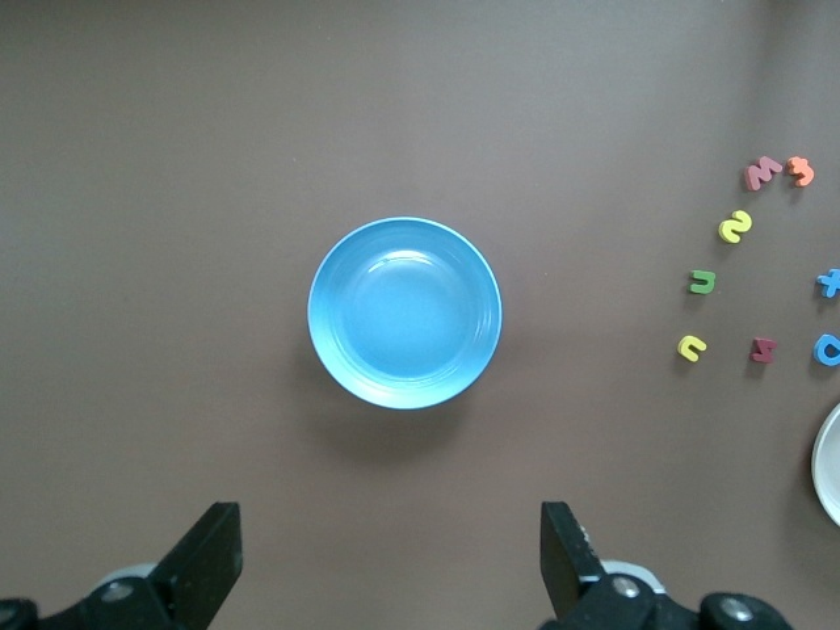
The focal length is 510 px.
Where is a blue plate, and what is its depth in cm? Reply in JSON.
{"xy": [404, 314], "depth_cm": 53.8}
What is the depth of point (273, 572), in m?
0.585
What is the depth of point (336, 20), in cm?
50.2
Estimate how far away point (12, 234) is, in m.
0.530
